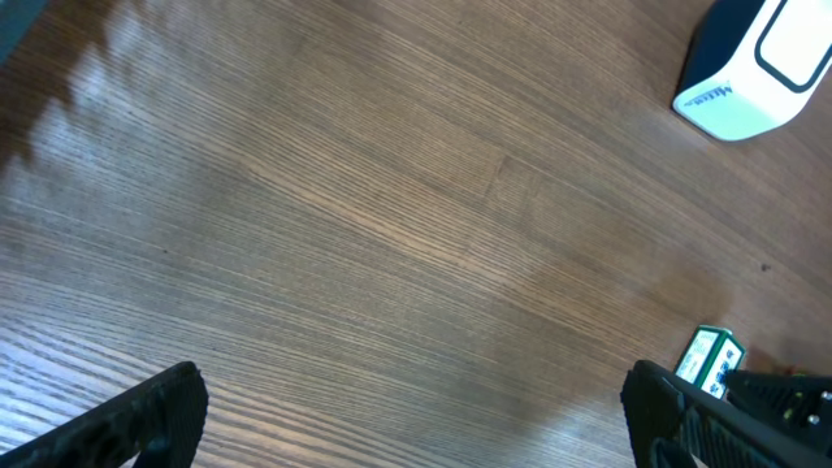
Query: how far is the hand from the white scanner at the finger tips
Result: Roughly 39.8 centimetres.
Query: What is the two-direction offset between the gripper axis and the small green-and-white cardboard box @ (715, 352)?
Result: Right by 25.7 centimetres, down by 17.8 centimetres.
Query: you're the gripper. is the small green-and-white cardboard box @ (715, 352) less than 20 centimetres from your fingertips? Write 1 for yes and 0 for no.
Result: 0
